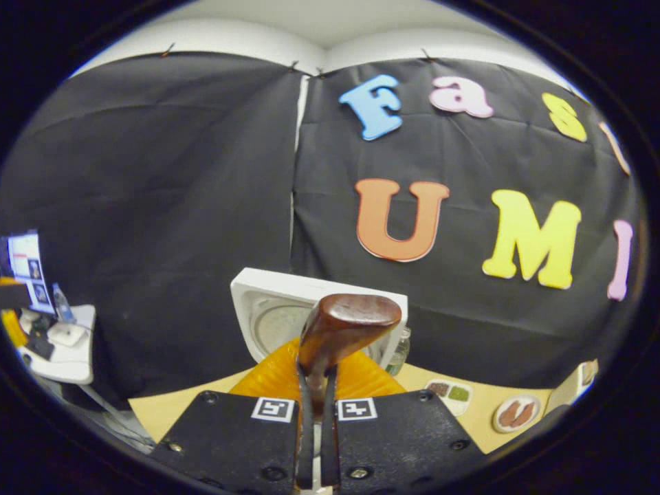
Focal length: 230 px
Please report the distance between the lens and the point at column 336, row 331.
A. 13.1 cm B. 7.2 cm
B
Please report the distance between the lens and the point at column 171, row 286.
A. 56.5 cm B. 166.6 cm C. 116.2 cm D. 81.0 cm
D
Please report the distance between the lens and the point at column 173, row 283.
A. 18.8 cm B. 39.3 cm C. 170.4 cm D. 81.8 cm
D
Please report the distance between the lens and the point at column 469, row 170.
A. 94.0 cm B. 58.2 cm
B
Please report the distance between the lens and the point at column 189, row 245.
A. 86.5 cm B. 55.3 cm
A
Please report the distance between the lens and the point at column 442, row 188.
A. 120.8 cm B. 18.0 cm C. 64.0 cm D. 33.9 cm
C
